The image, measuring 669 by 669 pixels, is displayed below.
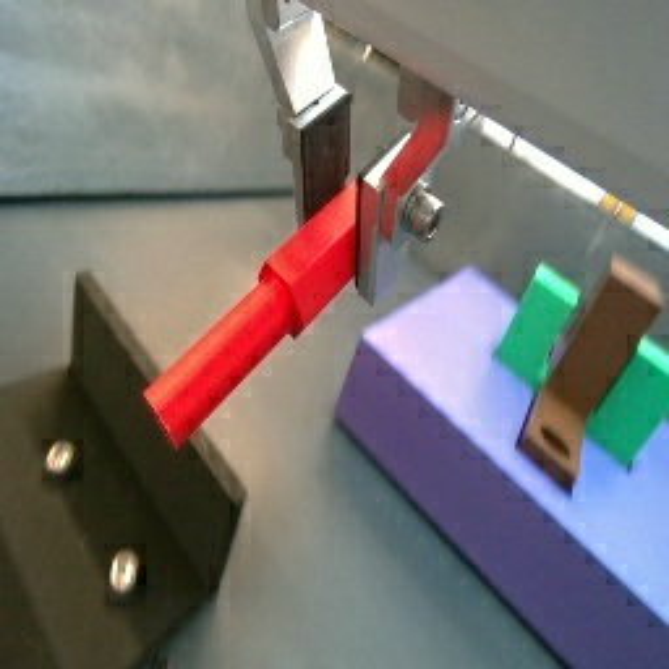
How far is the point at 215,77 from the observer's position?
45.4 centimetres

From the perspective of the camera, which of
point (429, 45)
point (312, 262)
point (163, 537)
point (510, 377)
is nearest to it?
point (429, 45)

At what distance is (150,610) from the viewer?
0.153 m

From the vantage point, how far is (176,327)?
0.905 ft

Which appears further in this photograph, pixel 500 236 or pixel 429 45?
pixel 500 236

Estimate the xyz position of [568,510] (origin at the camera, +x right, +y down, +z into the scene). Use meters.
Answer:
(0.126, 0.069, 0.211)

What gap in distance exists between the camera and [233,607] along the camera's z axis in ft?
0.565

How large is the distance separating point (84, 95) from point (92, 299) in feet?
0.741

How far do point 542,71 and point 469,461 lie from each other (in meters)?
0.190

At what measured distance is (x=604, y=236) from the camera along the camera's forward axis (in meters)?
0.427

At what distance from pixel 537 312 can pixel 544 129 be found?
24.8cm

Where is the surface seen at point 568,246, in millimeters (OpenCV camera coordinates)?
(265, -72, 445)

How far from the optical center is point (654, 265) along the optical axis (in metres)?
0.405

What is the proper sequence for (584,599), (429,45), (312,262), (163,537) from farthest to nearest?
(584,599), (163,537), (312,262), (429,45)

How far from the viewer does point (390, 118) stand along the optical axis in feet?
1.760

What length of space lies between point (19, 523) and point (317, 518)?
131 mm

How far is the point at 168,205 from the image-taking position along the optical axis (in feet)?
1.266

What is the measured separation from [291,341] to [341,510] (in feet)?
0.391

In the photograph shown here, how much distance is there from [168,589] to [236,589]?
0.030 m

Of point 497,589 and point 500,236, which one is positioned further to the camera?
point 500,236

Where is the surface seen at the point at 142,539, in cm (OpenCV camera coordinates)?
(-7.7, 6.4, 16.8)

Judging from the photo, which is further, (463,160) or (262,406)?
(463,160)

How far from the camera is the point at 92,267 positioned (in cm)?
28.2
